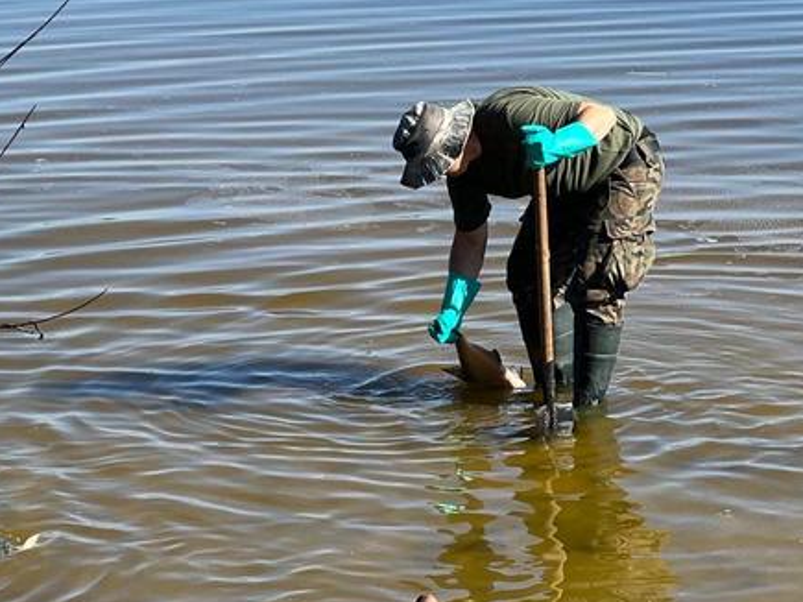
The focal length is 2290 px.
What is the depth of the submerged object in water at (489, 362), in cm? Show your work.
Edges: (455, 351), (527, 387)
Physical span ~ 33.2 cm
Span in pixels = sqrt((527 - 455)**2 + (387 - 351)**2) = 80 px
Depth = focal length * physical span / span in pixels = 2290 * 33.2 / 80 = 950.4 cm
